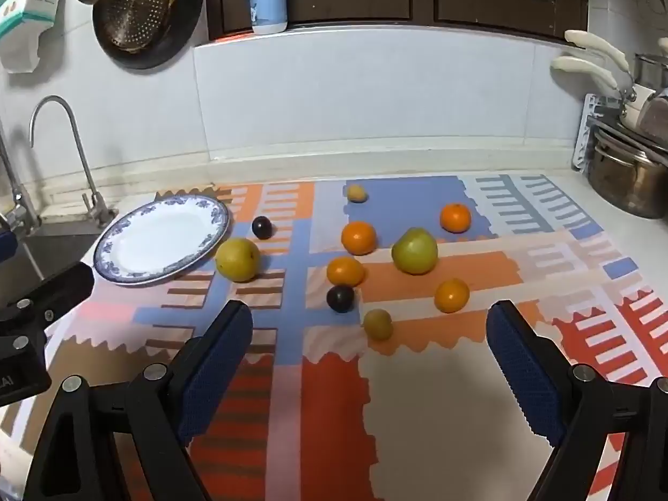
the blue-rimmed plate located at (156, 241) depth (from camera) (meters): 0.401
the green apple located at (416, 251) real width (meters): 0.048
the steel pot located at (633, 182) depth (meters): 0.436
